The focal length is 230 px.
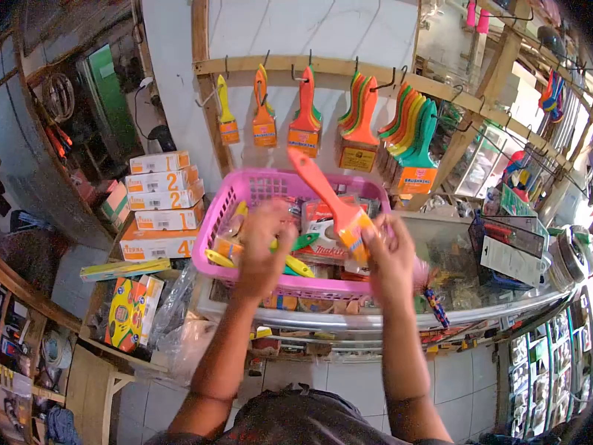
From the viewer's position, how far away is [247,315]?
31.1 cm

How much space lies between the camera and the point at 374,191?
0.565m

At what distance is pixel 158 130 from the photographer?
64.9 centimetres

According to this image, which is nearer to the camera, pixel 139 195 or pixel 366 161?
pixel 366 161

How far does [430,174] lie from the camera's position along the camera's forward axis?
42.4 centimetres

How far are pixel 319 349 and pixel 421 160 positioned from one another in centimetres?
103.4

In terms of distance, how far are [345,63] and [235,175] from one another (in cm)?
40.1

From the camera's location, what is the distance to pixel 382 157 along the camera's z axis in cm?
48.3

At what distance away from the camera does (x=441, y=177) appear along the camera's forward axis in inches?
25.97

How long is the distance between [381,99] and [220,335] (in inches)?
24.80

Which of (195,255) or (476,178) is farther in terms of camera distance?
(476,178)

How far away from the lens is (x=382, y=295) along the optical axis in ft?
0.943

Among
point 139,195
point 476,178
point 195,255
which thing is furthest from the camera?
point 476,178

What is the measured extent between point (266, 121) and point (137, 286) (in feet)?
1.727

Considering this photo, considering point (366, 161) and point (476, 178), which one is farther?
point (476, 178)

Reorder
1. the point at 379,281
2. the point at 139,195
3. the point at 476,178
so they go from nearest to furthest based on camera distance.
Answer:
the point at 379,281 → the point at 139,195 → the point at 476,178

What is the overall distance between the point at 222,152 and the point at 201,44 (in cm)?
34.1

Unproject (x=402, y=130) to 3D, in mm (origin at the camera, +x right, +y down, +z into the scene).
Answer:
(232, -200, 428)

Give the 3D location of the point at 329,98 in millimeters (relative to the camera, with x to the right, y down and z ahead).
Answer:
(86, -313, 510)

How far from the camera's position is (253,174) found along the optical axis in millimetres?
617

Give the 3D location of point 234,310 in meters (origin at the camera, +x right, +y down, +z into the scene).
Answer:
(-0.090, 0.129, 0.310)

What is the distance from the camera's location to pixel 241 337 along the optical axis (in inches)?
12.32

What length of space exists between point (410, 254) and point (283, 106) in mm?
473
